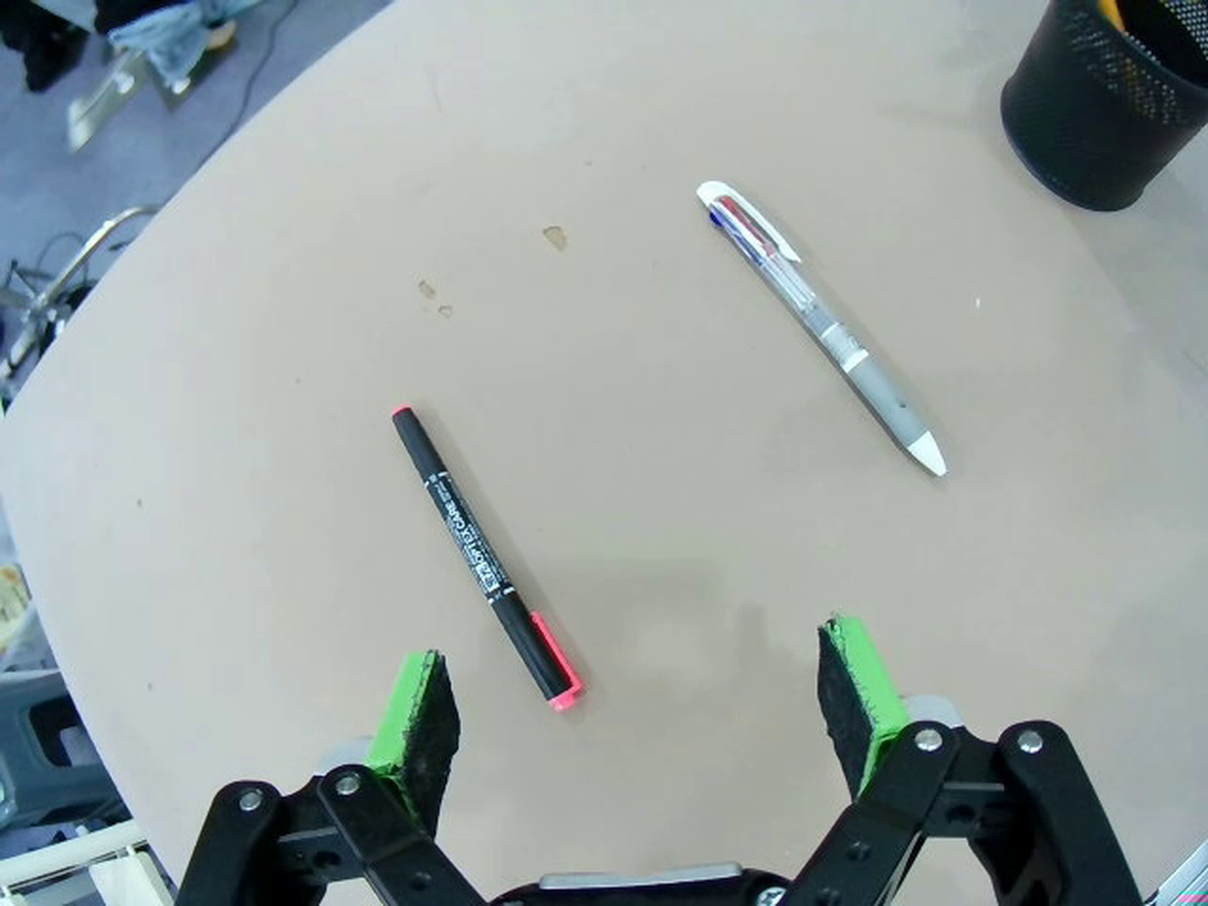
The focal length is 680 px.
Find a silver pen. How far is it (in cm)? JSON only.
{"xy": [731, 212], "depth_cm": 25.0}
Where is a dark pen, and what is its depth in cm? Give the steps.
Position in the image: (535, 642)
Edges: (392, 414), (572, 705)
Span in the image = sqrt((572 - 392)^2 + (705 - 414)^2) = 342 px
Physical span ≈ 13.1 cm
Depth = focal length * physical span / span in the image = 680 * 13.1 / 342 = 26.0 cm
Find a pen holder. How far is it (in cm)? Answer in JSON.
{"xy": [1101, 112], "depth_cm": 17.3}
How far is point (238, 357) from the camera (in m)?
0.289
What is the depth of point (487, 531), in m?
0.259
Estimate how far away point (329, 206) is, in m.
0.289
